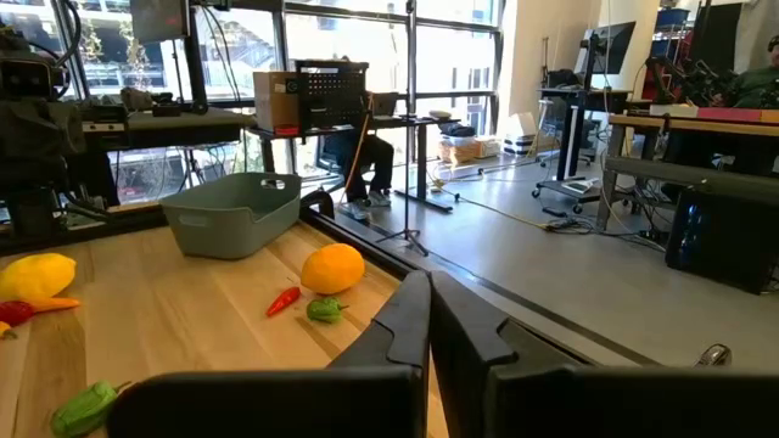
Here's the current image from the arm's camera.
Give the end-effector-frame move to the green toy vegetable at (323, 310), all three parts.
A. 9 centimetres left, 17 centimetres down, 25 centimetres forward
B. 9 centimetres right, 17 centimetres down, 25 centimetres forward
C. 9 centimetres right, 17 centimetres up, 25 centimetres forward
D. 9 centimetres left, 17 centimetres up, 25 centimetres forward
A. 9 centimetres left, 17 centimetres down, 25 centimetres forward
